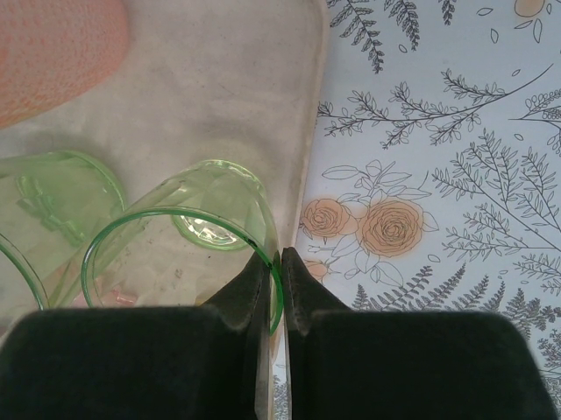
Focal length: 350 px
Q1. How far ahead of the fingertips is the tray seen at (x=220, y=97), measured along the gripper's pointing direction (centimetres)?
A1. 7.9

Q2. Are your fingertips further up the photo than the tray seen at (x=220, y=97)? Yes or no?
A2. No

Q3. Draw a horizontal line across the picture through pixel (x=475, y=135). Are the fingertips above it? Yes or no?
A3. No

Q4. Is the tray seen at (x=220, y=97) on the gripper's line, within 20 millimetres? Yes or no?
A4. No

